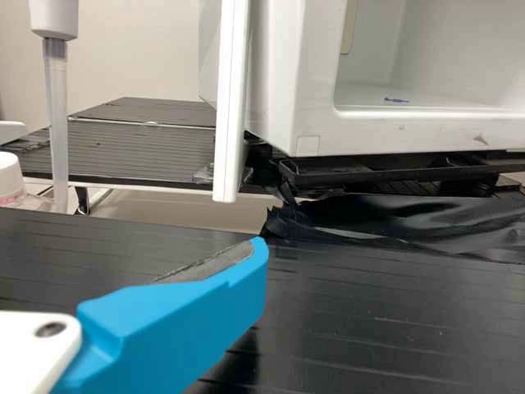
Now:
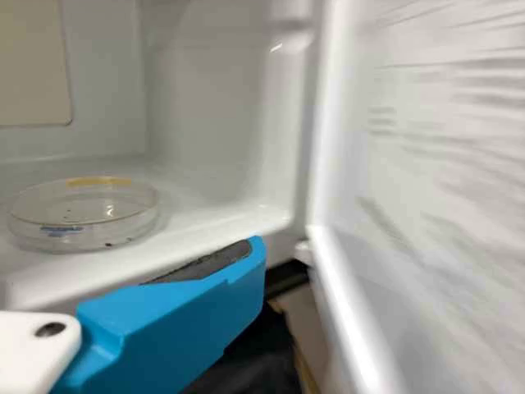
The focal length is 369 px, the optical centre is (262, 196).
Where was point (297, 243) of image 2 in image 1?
out of view
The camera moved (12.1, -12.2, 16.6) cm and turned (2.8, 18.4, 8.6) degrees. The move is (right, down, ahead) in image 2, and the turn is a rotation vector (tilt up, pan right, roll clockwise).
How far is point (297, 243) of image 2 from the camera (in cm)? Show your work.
In image 1: out of view, so can't triangulate
Depth ≈ 32.0 cm
